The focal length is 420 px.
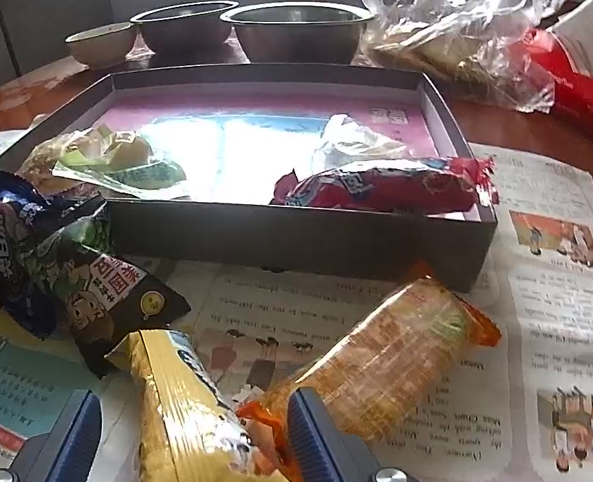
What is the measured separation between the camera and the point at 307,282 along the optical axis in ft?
0.657

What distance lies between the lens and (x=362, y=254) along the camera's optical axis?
0.193 meters

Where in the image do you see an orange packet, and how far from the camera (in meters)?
(389, 364), 0.139 meters

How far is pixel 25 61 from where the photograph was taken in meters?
0.885

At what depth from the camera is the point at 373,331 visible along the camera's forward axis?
15.0cm

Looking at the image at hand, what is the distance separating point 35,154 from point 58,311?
0.421 ft

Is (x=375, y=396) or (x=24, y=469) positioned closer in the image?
(x=24, y=469)

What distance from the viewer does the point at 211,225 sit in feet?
0.625

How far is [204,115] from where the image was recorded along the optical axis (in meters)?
0.339

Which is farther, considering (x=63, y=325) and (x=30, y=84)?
(x=30, y=84)

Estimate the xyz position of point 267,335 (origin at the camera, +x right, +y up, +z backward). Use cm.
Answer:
(-1.2, -4.0, -17.7)

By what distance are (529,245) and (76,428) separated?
24.6cm

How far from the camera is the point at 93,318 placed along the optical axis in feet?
0.521

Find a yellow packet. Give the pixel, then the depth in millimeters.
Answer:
(196,426), 95 millimeters

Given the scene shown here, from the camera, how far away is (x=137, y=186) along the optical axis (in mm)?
226

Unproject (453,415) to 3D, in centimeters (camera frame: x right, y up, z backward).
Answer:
(6.4, -6.4, -14.8)

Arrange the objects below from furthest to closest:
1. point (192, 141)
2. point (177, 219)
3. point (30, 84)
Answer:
point (30, 84) → point (192, 141) → point (177, 219)

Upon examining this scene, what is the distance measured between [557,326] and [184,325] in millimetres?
183

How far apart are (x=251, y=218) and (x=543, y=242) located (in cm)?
18.0
